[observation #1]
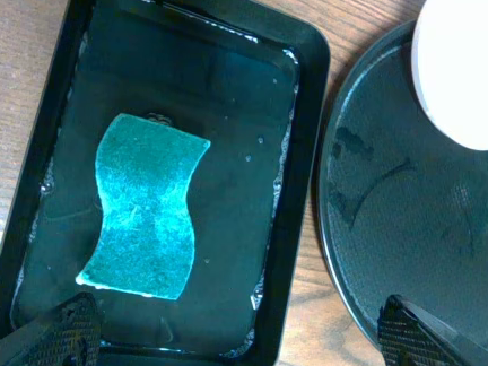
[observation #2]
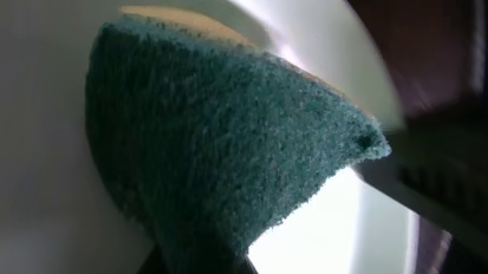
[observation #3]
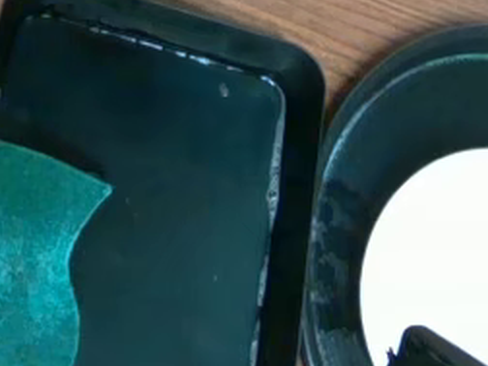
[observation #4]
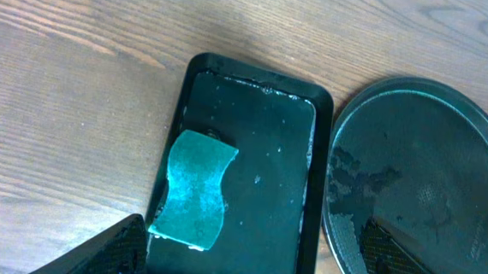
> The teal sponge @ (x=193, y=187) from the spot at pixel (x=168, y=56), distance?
About 0.173 metres apart.
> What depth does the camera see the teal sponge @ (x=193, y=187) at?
It's roughly 0.299 metres from the lens.
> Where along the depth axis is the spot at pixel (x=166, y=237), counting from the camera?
Estimated at 0.283 metres.
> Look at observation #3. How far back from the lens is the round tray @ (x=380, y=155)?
0.419 metres or so.
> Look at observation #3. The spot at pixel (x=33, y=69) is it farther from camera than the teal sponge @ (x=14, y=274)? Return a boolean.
true
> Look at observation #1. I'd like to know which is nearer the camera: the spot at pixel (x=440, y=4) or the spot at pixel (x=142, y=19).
The spot at pixel (x=142, y=19) sits closer.
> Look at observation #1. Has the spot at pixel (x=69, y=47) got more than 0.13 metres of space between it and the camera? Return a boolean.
true
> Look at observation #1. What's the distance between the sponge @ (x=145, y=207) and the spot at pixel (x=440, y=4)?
They're about 0.311 metres apart.
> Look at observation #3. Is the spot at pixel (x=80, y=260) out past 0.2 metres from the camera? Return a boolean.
true
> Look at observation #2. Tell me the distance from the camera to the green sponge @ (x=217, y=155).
Maybe 0.073 metres.
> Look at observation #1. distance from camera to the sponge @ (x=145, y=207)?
0.247 metres from the camera.
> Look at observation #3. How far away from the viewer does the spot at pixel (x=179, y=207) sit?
That's 0.359 metres.
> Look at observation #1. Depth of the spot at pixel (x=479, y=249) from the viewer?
Depth: 0.382 metres.
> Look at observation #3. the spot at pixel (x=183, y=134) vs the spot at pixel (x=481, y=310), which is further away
I think the spot at pixel (x=481, y=310).
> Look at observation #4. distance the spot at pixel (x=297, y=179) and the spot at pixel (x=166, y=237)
About 0.170 metres.
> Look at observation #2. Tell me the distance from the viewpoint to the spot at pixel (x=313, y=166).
0.080 metres or so.
